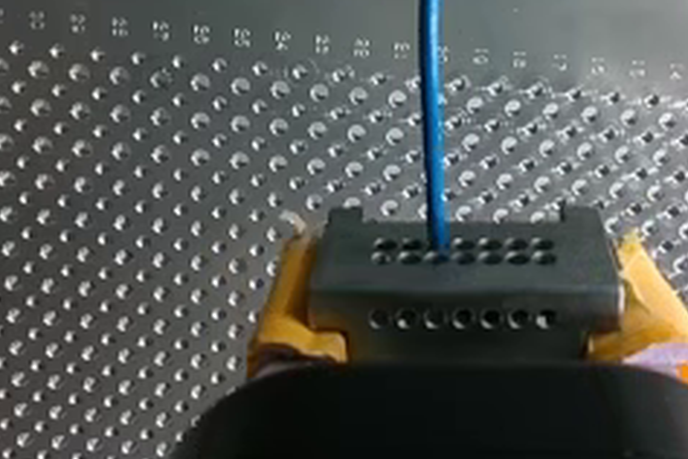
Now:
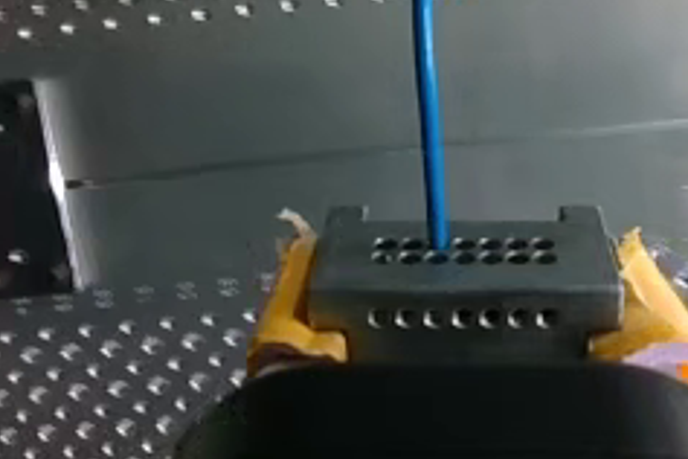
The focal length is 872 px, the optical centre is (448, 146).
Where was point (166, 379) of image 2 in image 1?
[8, 100]
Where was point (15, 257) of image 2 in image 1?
out of view
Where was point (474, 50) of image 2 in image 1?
out of view
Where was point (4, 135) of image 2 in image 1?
out of view
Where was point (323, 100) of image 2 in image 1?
out of view
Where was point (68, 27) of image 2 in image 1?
out of view
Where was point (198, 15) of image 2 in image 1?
out of view
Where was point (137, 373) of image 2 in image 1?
out of view
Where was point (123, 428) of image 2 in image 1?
out of view
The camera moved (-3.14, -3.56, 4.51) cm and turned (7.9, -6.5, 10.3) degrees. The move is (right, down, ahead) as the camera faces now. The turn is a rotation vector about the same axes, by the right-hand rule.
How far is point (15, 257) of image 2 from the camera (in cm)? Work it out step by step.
Match in image 1: out of view, so can't triangulate
Depth ~ 40.7 cm
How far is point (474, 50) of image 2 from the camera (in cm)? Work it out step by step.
Match in image 1: out of view, so can't triangulate
Depth ~ 38.2 cm
